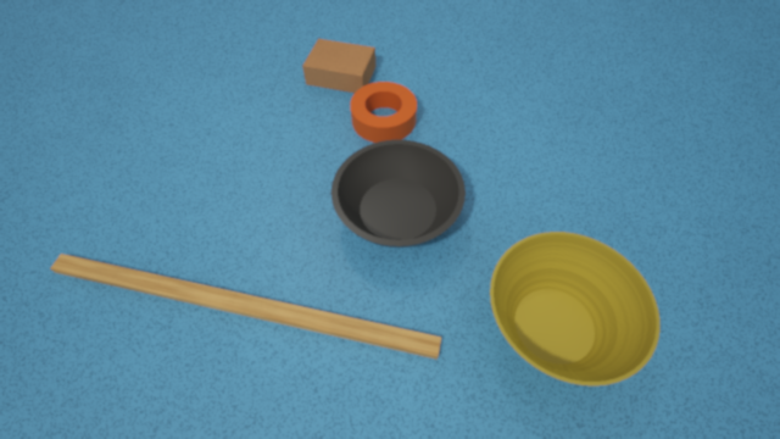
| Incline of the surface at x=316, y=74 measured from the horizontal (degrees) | 89° |
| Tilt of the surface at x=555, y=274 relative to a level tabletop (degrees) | 60° |
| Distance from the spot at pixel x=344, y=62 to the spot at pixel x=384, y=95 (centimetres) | 5 centimetres |
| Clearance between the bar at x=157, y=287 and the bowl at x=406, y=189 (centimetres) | 5 centimetres |
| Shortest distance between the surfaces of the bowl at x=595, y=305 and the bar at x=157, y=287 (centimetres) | 4 centimetres |
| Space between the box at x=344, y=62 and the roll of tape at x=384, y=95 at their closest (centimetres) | 1 centimetre |
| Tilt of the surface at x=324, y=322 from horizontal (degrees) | 0° |
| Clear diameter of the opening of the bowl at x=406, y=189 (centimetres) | 9 centimetres |
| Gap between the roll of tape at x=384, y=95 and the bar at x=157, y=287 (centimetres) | 16 centimetres |
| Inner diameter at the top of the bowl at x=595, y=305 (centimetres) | 9 centimetres |
